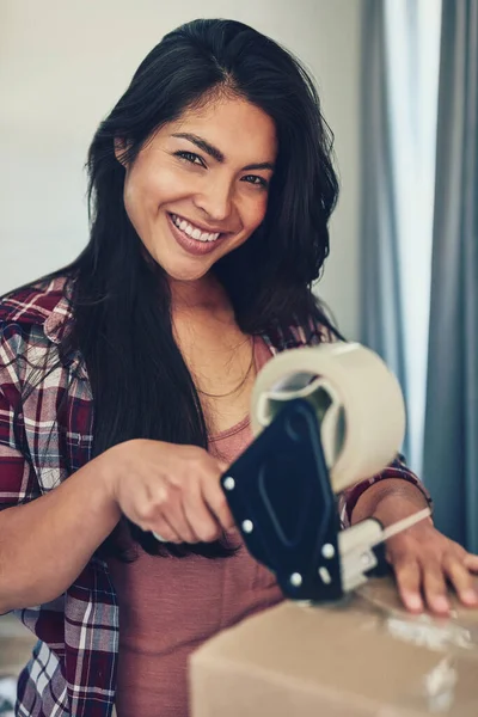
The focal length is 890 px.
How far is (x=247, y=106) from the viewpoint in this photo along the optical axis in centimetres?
110

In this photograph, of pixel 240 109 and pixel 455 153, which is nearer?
pixel 240 109

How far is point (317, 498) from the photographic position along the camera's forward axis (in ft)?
1.98

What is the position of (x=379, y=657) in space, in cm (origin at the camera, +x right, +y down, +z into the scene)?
(9, 20, 58)

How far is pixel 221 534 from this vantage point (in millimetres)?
1058

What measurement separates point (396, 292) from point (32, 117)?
117 centimetres

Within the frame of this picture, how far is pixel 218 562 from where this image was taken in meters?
1.09

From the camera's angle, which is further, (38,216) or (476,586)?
(38,216)

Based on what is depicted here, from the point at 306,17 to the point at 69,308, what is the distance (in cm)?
195

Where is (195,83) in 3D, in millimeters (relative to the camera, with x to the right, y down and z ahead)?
(-53, -337, 1086)

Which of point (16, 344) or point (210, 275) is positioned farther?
point (210, 275)

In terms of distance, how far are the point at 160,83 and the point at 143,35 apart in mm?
1656

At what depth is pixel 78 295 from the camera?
1146mm

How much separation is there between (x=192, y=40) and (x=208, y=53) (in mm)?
26

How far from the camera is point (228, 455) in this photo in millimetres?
1122

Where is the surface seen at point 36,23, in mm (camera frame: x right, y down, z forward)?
(-577, -955, 2531)

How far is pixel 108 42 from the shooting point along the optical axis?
2.61m

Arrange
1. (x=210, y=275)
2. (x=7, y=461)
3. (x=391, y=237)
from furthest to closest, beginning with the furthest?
1. (x=391, y=237)
2. (x=210, y=275)
3. (x=7, y=461)

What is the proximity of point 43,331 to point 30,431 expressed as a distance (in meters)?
0.13

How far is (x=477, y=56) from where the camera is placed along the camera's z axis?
7.04 ft

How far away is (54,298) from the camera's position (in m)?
1.13

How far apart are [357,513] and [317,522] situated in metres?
0.49

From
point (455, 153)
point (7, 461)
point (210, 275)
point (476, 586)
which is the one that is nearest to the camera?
point (476, 586)
